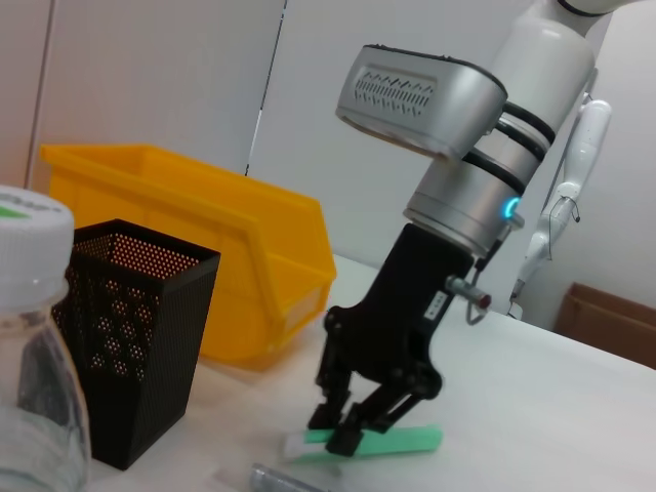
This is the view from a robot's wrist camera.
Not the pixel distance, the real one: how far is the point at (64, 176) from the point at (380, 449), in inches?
11.9 inches

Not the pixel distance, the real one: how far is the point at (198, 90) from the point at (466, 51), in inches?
13.2 inches

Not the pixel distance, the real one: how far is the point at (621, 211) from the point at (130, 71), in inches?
101.4 inches

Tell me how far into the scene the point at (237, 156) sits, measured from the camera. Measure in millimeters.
868 millimeters

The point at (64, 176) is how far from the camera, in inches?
18.5 inches

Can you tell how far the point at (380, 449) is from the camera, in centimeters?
40.5 centimeters

